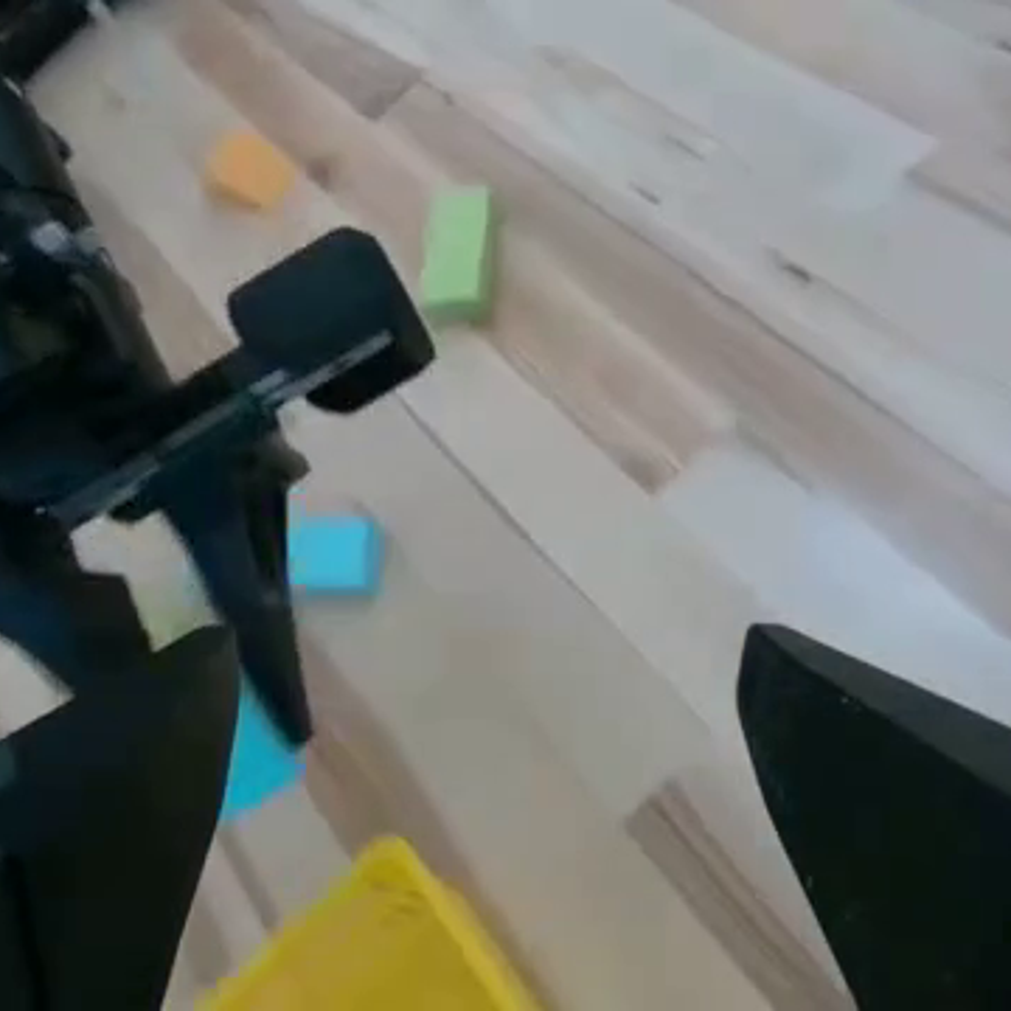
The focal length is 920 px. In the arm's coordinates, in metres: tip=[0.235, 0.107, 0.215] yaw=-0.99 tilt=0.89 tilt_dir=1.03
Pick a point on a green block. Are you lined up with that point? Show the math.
Green block: at (461, 220)
Spot straight below the gripper: (769, 823)
Gap right in the picture ≈ -0.095 m
Gap up in the picture ≈ 0.269 m
Picture right, in the arm's axes = (cos(yaw), sin(yaw)) = (cos(-0.99), sin(-0.99)) = (0.549, -0.836)
Picture up, in the arm's axes = (-sin(yaw), cos(yaw)) = (0.836, 0.549)
Move = gap right × picture right + gap up × picture up = -0.095 × (0.549, -0.836) + 0.269 × (0.836, 0.549) = (0.173, 0.227) m
Goal = tip + move = (0.235, 0.107) + (0.173, 0.227) = (0.408, 0.334) m
Length of the move = √(0.173² + 0.227²) = 0.285 m
Lined up (within 0.02 m)? 0.285 ≥ 0.02, so no
